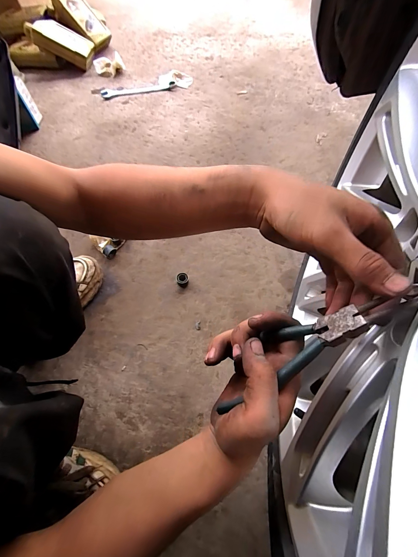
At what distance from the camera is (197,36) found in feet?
3.672

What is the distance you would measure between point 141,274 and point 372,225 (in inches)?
20.94

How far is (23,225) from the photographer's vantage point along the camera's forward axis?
0.648 ft

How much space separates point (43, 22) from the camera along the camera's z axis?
0.986 metres

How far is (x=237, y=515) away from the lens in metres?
0.430

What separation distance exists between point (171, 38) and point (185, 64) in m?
0.182

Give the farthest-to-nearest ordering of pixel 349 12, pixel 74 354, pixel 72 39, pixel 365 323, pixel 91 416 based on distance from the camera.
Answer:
pixel 72 39 → pixel 74 354 → pixel 91 416 → pixel 349 12 → pixel 365 323

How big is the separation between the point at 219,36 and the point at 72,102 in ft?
2.212

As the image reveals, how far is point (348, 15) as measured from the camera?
1.115ft

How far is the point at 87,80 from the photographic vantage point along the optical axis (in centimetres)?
101.0

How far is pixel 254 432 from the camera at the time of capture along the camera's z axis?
0.548ft

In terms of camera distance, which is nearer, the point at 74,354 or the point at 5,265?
the point at 5,265

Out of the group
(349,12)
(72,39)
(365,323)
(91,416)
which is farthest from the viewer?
(72,39)

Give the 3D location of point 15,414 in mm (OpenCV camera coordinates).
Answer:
(-131, 93, 162)

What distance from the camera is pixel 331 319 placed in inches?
7.55

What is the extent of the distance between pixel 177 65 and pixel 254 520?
141.5 centimetres

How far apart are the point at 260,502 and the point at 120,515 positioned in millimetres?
338

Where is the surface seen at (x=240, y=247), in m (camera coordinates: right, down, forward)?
(0.080, -0.077, 0.670)

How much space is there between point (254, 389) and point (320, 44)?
455mm

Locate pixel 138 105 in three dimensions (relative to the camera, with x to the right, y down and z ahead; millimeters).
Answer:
(-258, -616, 937)

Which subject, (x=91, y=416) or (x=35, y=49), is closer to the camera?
(x=91, y=416)

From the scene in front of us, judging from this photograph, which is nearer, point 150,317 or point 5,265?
point 5,265

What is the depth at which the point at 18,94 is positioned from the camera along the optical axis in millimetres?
820
